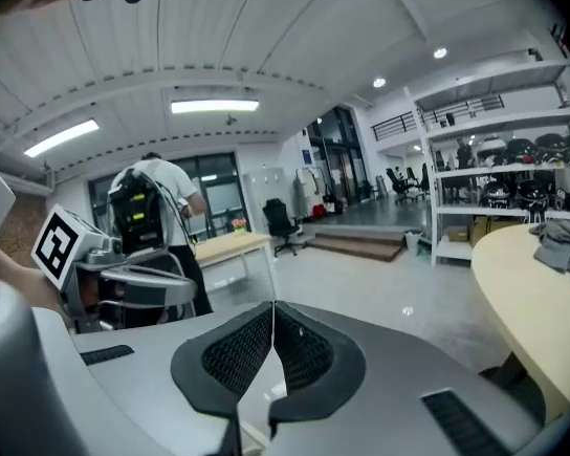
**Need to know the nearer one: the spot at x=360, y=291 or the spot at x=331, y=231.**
the spot at x=360, y=291

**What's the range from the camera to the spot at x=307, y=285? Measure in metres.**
about 1.80 m

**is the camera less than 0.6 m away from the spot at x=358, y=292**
no

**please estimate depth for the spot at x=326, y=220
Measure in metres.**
about 3.96 m

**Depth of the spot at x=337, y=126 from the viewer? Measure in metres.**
about 5.51 m

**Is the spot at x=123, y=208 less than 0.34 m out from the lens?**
no

